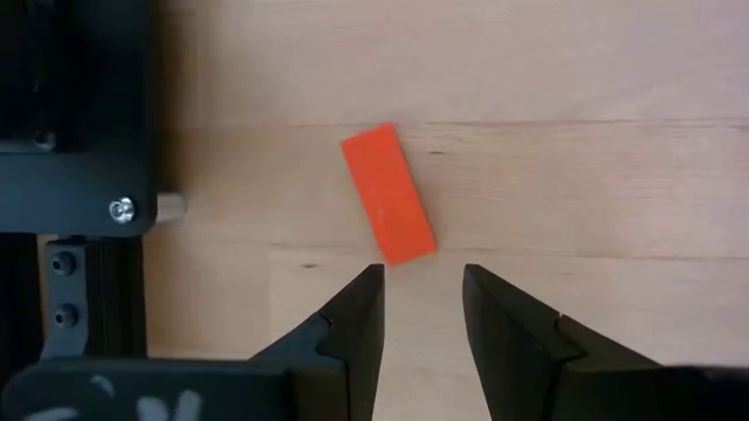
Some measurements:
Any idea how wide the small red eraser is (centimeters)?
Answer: 2.1
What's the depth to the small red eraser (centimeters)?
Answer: 14.2
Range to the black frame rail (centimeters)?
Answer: 13.5
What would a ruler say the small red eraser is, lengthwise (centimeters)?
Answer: 5.1
